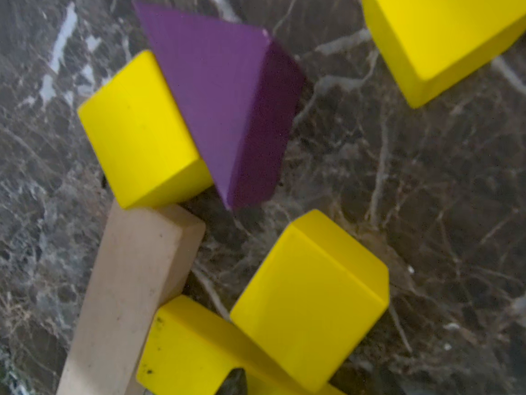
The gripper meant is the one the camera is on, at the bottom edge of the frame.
<question>Looking at the gripper, is the yellow block at pixel column 153, row 166 off to its left or its right?</question>
<answer>left</answer>
<question>Robot self-check: advance 32 mm in gripper direction; still short of the yellow block at pixel column 153, row 166?</question>
<answer>no</answer>
<question>Find the gripper-frame vertical offset from the pointing axis to the yellow block at pixel column 153, row 166.</question>
<answer>up by 60 mm</answer>
